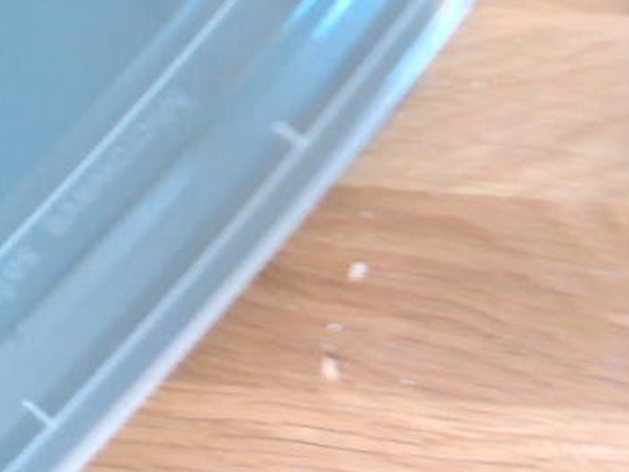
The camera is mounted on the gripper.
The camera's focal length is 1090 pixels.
<question>Taking pixel (58, 232) as the closer one, how much farther is pixel (362, 234) (mm)? Tell me briefly.</question>
<answer>About 58 millimetres.</answer>
<question>Along the camera's depth axis, how much farther is pixel (611, 37) than pixel (425, 15) (mm)? Tell me briefly.</question>
<answer>Depth difference is 51 millimetres.</answer>
<question>For this image, determine the depth of pixel (452, 203). Report lengths in mm. Tell me briefly.</question>
<answer>Its depth is about 254 millimetres.</answer>
<question>Tell me if pixel (516, 33) is beyond 150 millimetres from the camera. Return a boolean.</question>
<answer>true</answer>
